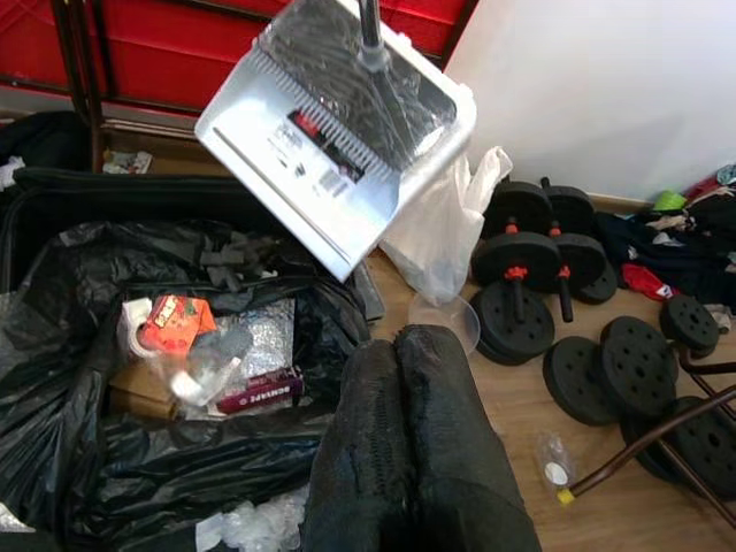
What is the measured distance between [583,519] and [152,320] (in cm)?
91.6

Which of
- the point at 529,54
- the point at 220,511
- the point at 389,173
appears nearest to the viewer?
the point at 389,173

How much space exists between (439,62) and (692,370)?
932 mm

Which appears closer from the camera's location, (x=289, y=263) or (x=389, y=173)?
(x=389, y=173)

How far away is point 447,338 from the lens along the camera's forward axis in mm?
87

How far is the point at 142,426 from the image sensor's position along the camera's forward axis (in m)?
0.609

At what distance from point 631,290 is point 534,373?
507 mm

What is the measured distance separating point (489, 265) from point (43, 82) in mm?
959

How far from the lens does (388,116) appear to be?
50.6 cm

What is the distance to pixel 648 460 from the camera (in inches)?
41.76

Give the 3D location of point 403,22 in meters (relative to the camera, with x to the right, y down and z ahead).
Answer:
(0.045, -0.444, 0.823)

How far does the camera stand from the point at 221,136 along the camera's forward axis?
22.72 inches

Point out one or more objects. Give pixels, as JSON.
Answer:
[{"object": "clear plastic bag", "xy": [443, 236]}]

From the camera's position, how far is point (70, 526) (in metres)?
0.581

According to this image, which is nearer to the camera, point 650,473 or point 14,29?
point 14,29

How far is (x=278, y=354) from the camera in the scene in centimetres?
77.4

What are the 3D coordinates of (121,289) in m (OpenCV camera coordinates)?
(-0.391, 0.025, 0.704)

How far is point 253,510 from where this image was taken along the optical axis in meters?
0.700
